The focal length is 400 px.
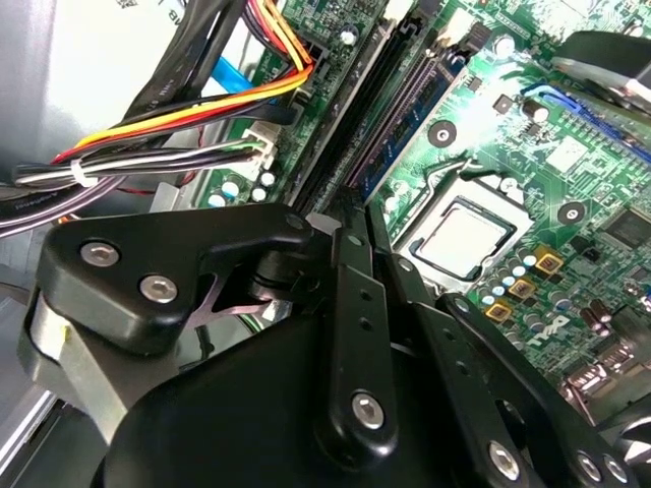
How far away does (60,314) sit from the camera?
2.86 inches

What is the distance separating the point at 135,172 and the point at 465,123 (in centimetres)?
12.8

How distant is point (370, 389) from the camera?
2.74 inches

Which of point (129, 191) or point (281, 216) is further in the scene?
point (129, 191)

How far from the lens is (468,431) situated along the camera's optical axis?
0.229ft

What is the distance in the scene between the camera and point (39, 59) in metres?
0.18

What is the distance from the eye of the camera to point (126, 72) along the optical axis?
18.2 cm

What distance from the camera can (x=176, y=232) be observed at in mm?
91

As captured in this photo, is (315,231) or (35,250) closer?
(315,231)

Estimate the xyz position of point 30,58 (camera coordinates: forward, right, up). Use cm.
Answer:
(18.1, -13.4, 8.3)

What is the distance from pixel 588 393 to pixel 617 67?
0.686 feet

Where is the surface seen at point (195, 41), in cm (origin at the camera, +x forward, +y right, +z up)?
(10.8, -3.5, 5.4)

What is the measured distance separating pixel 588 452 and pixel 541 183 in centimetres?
12.6

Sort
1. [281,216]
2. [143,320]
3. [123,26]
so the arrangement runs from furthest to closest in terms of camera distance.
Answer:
[123,26] > [281,216] > [143,320]

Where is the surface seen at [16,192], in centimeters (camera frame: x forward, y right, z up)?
(12.8, -9.9, 1.5)

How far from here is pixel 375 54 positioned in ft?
0.42

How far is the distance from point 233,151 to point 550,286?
17.4cm

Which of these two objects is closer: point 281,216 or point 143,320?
point 143,320

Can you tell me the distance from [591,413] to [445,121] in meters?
0.19

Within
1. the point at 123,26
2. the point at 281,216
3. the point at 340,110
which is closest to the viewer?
the point at 281,216

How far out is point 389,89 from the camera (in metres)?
0.16

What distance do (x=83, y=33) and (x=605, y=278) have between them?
0.28 metres

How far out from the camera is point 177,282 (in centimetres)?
7.8
